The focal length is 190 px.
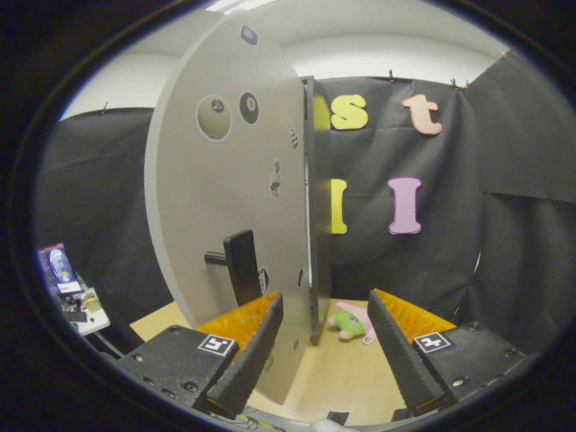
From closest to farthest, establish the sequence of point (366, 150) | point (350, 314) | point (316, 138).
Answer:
point (316, 138)
point (350, 314)
point (366, 150)

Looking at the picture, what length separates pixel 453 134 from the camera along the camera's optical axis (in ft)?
1.995

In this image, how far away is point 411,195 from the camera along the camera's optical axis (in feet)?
2.536

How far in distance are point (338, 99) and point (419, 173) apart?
2.083 feet

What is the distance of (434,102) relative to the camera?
611 millimetres

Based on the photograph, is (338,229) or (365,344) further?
(338,229)

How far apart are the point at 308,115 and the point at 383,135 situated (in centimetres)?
61.4

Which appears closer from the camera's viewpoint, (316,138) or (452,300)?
(316,138)

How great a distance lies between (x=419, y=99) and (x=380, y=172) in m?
0.555

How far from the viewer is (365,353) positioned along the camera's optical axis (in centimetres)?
46.3

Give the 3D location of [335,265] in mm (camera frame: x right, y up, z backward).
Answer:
(245, -303, -977)

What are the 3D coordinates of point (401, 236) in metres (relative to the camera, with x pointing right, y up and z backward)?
(0.545, -0.116, -0.815)

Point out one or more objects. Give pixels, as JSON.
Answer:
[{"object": "shoe cabinet door", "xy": [216, 198]}, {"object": "cluttered side shelf", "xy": [75, 300]}, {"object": "counter", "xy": [342, 378]}, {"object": "black door handle", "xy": [241, 267]}]

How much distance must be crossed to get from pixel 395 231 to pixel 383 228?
0.221 ft

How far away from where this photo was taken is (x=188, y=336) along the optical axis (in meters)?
0.069

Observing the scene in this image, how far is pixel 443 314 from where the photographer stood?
69.0 cm

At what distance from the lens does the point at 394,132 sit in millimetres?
765

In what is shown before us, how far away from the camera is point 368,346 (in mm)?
494
